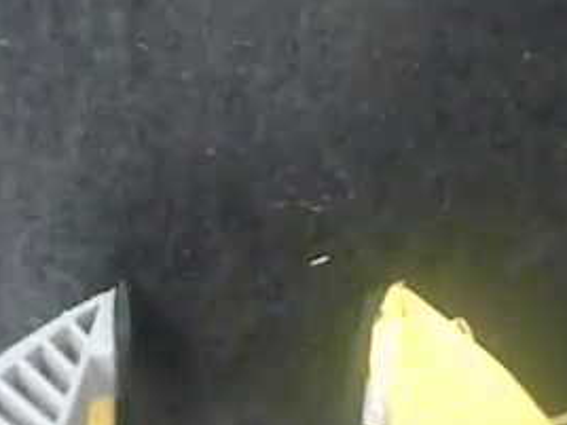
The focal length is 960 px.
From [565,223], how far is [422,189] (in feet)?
0.059

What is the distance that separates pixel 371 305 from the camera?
11.9 centimetres

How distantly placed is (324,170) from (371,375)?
0.024 metres

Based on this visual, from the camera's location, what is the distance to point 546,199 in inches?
4.61

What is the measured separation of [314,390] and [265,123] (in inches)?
1.35

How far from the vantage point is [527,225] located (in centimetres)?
11.8

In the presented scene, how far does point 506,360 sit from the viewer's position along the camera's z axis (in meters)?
0.122

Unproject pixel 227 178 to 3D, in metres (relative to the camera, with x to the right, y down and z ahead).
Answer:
(-0.007, -0.004, 0.114)

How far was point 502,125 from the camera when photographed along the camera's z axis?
0.114 meters

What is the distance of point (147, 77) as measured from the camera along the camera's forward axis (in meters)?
0.110

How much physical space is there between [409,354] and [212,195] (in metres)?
0.029

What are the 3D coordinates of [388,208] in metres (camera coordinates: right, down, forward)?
(0.012, -0.001, 0.116)

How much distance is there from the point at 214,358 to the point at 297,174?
25mm

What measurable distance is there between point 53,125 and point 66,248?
0.049 ft

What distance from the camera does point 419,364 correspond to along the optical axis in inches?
4.13

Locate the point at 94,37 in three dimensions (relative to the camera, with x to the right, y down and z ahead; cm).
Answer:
(-2.2, -2.0, 10.8)

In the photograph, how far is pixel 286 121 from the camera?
0.113 m

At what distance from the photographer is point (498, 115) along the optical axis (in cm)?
11.4
